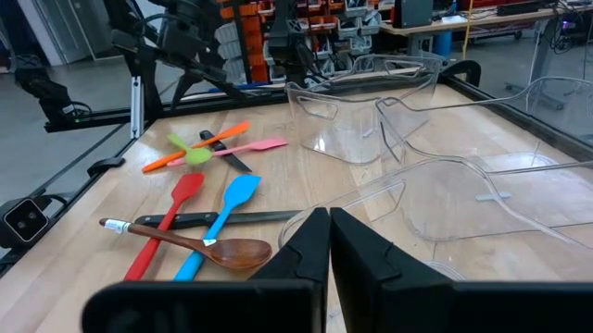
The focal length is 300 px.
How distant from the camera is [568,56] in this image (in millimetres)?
3064

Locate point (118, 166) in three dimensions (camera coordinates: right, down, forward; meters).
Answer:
(-0.327, -0.002, 0.539)

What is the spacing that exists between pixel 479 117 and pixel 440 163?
0.38m

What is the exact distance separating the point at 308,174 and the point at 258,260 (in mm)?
188

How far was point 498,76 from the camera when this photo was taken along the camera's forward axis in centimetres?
329.6

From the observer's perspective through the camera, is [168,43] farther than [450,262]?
Yes

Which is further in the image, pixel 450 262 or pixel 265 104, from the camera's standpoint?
pixel 265 104

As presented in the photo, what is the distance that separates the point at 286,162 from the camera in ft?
1.60

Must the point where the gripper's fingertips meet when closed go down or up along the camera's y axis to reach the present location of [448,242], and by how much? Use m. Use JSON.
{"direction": "down", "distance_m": 0.058}

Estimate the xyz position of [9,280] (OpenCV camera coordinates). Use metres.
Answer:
(-0.316, 0.124, 0.324)

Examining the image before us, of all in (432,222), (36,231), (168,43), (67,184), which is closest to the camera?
(432,222)

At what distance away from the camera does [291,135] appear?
22.69 inches

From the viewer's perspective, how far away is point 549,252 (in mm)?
280

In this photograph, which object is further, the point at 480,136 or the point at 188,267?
the point at 480,136

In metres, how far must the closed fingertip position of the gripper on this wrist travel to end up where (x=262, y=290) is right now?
0.08

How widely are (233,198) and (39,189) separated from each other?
2.59 m

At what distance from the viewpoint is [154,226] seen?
368mm

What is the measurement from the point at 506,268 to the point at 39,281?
474mm

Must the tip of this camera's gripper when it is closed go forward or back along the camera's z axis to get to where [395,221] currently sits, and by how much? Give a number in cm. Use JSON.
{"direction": "forward", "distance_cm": 23.2}

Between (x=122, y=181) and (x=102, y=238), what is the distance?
142mm

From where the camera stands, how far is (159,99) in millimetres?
737

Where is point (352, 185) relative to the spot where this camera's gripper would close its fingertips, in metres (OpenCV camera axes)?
(0.065, 0.006, 0.302)

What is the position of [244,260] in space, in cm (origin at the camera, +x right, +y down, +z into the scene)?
(-5.2, 8.9, 28.7)

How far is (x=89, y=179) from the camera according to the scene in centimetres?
50.9

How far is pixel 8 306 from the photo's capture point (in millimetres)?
296

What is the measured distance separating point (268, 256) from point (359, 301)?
0.23m

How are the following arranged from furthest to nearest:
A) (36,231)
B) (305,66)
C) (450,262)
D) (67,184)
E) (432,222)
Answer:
(67,184)
(305,66)
(36,231)
(432,222)
(450,262)
